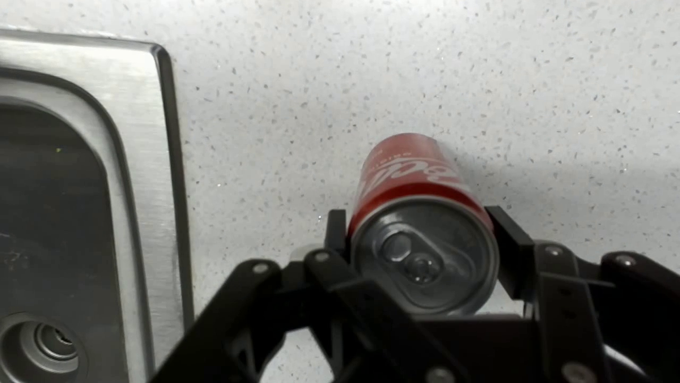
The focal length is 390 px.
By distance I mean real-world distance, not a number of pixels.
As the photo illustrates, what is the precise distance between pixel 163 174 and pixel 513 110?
0.22m

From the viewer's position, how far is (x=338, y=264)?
12.0 centimetres

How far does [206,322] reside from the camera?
0.309 feet

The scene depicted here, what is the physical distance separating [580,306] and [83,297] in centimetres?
45.5

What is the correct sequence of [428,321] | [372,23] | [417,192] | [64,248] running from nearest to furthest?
1. [428,321]
2. [417,192]
3. [372,23]
4. [64,248]

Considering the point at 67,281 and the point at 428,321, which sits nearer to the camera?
the point at 428,321

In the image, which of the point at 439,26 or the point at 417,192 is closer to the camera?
the point at 417,192

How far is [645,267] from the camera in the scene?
0.12 metres

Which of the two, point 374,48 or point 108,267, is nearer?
point 374,48

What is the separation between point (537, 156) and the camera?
256 millimetres

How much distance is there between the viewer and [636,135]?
25.5 cm

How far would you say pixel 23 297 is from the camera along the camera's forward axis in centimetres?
40.3

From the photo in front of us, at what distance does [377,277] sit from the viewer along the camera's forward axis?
144mm

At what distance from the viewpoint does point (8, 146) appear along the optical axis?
30.5cm

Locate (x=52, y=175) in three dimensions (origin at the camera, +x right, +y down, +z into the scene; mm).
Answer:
(-253, -15, 339)

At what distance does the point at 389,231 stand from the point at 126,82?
0.19m

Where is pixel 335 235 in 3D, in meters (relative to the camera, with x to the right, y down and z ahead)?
(-0.003, 0.015, 0.141)

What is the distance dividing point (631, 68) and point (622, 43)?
0.056 feet

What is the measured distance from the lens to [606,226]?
0.27 metres

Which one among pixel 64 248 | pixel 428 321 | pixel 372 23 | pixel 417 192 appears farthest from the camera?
pixel 64 248

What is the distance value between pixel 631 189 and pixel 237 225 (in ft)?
0.88

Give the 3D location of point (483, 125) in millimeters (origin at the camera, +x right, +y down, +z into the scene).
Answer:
(90, -43, 250)

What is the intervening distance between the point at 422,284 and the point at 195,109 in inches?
6.94
